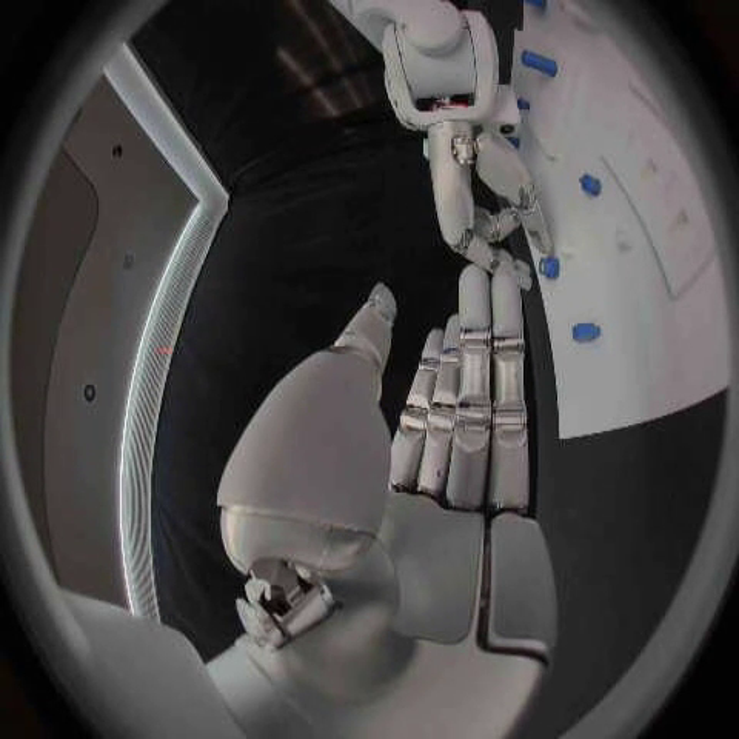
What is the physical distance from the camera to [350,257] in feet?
2.787

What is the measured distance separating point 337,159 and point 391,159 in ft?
1.253

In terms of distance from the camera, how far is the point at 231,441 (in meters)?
0.739

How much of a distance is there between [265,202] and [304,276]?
799 millimetres

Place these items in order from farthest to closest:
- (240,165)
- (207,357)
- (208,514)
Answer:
(240,165) → (207,357) → (208,514)

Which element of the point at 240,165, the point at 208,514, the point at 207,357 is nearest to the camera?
the point at 208,514

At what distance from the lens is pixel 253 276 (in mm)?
970

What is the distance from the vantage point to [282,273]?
3.016 feet

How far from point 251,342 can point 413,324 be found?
693 mm

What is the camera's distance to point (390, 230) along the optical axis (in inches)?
33.36

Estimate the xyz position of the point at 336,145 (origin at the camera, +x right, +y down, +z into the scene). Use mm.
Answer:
(-259, -1234, 1117)

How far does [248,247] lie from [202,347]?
545 mm

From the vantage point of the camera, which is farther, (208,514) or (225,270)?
(225,270)

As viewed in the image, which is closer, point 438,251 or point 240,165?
point 438,251

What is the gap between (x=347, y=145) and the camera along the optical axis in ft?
3.661

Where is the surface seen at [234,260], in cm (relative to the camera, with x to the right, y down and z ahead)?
(-85.3, -54.0, 106.1)

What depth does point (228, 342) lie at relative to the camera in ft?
2.885

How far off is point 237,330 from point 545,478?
113.5 cm

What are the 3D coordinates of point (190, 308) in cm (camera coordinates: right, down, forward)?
(-122.1, -33.1, 106.0)

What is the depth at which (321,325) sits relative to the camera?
2.588 ft

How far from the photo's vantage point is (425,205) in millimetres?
852

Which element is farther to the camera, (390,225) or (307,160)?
(307,160)

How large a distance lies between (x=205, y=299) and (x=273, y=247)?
53.1 cm
